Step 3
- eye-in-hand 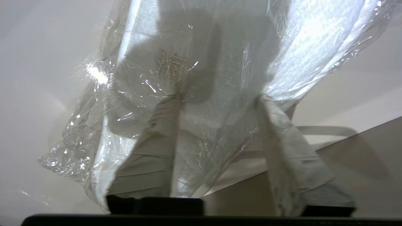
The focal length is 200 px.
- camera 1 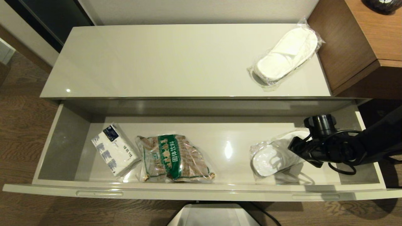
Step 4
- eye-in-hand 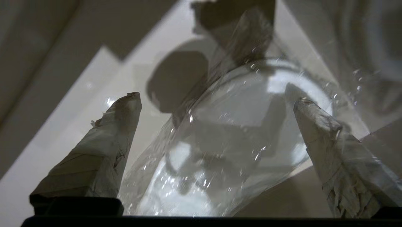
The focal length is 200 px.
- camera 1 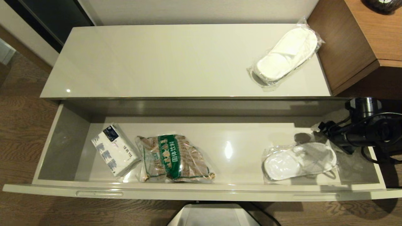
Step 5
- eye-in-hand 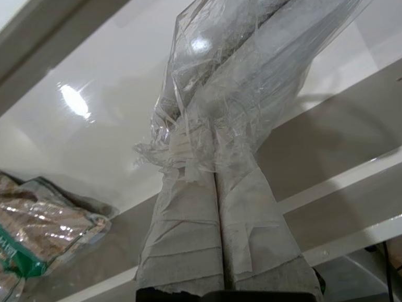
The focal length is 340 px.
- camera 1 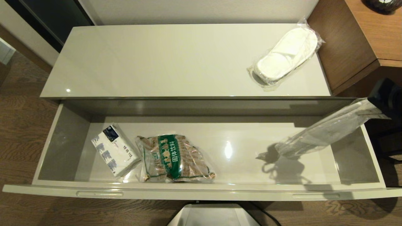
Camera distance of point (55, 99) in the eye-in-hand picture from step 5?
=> 17.3 inches.
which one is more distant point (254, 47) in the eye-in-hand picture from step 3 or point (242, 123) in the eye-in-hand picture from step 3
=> Point (242, 123) in the eye-in-hand picture from step 3 sits farther back.
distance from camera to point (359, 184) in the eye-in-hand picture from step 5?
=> Somewhere near 11.6 inches.
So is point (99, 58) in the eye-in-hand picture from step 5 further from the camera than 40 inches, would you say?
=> no
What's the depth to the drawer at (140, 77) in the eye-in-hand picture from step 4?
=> About 6.4 inches.
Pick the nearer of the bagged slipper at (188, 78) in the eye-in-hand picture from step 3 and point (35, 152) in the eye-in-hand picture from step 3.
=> The bagged slipper at (188, 78) in the eye-in-hand picture from step 3 sits closer.
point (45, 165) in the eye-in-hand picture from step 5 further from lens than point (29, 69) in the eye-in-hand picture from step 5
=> yes
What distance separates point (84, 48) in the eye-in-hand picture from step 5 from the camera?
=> Its depth is about 15.7 inches.
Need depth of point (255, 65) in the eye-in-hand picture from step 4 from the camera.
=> Looks like 5.6 inches.
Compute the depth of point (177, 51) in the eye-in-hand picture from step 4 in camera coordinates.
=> 6.2 inches from the camera.
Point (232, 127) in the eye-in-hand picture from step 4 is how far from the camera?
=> Roughly 6.5 inches from the viewpoint.
